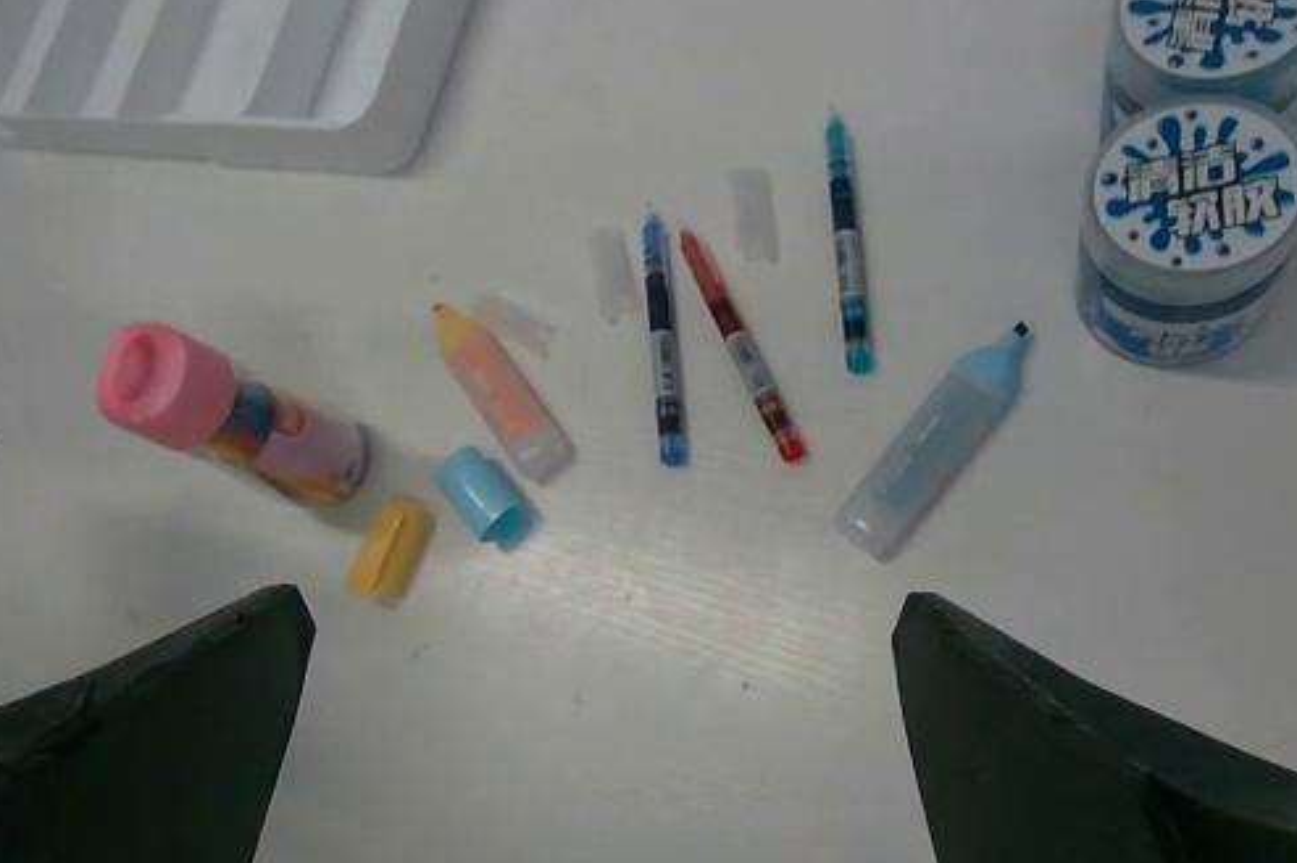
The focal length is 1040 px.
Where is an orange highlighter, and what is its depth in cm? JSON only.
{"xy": [469, 345], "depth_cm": 46.2}
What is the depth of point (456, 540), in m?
0.451
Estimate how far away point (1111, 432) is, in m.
0.368
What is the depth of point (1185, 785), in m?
0.078
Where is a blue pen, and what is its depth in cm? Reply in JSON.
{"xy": [656, 253], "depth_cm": 44.9}
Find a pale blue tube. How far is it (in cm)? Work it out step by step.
Pixel: (977, 390)
Opposite edges: (856, 544), (1027, 330)
Apparent span = √((1027 - 856)² + (544 - 330)²) = 274 px
Physical span ≈ 10.2 cm
Depth = focal length · physical span / apparent span = 1040 · 10.2 / 274 = 38.7 cm
